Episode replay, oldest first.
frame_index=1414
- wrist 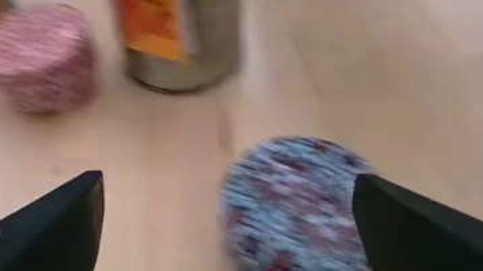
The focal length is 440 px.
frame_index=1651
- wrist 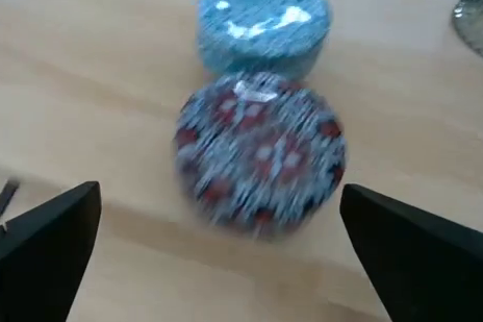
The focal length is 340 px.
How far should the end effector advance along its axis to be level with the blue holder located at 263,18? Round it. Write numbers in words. six centimetres
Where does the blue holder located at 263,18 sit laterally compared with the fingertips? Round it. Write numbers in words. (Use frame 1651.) two centimetres right
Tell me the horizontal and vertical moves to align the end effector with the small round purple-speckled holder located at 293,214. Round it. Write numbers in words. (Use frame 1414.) three centimetres right; three centimetres down
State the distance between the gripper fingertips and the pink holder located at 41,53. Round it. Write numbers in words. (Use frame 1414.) sixteen centimetres
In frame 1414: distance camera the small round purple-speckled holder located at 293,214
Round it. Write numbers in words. fifteen centimetres
